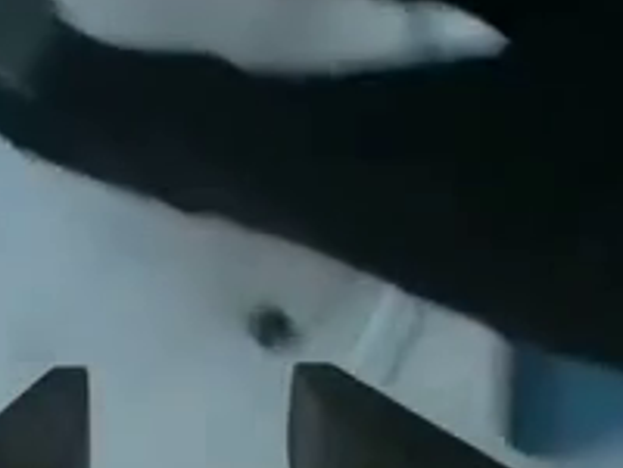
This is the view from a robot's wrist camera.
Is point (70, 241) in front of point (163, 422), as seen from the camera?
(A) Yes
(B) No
(A)
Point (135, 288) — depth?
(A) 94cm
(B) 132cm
(B)
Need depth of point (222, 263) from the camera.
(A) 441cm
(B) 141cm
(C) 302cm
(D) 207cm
(B)
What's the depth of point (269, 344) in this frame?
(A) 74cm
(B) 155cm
(B)
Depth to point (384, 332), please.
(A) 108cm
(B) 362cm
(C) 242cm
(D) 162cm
(D)
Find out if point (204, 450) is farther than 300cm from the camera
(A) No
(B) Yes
(A)
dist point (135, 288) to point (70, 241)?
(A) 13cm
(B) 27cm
(A)
